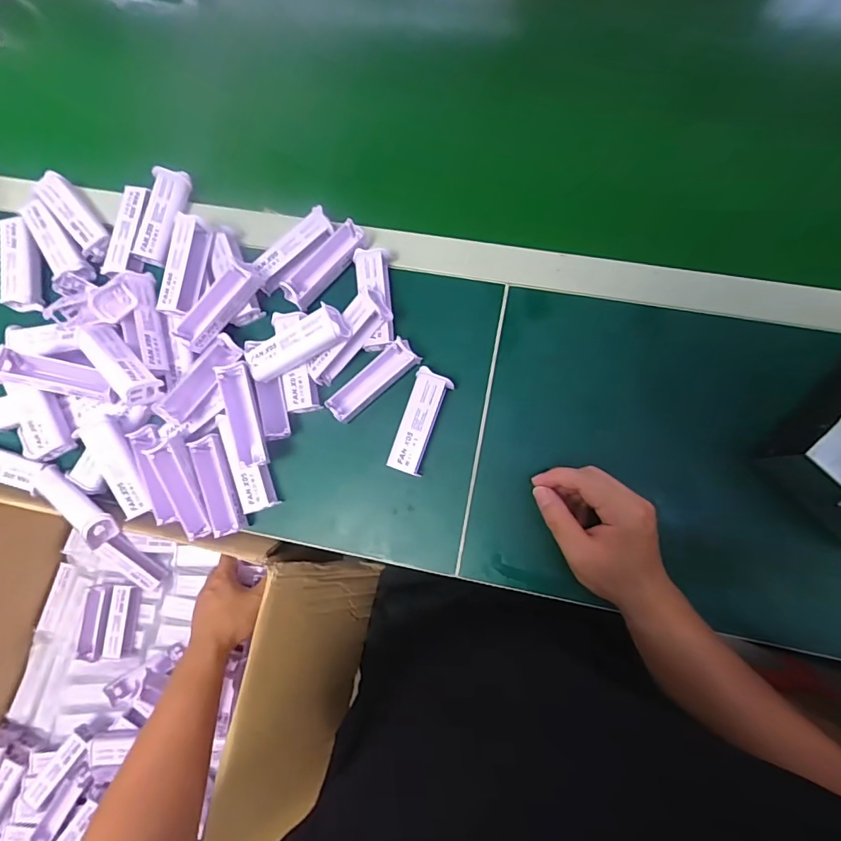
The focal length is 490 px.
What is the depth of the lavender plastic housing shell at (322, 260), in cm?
50.1
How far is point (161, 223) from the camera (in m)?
0.511
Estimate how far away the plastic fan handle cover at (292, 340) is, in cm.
46.3
